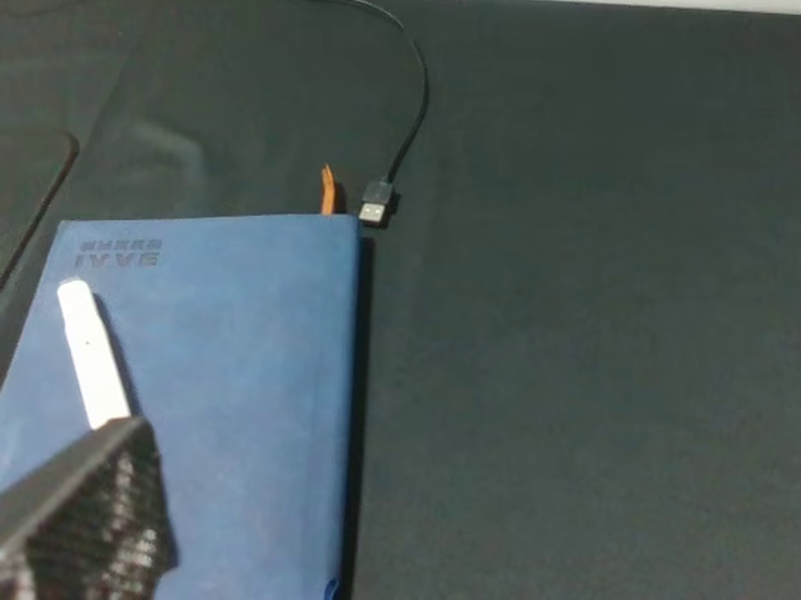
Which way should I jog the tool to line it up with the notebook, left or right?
Left

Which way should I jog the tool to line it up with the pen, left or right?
Left

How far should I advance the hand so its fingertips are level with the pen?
24.9 centimeters

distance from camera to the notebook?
38.4 centimeters

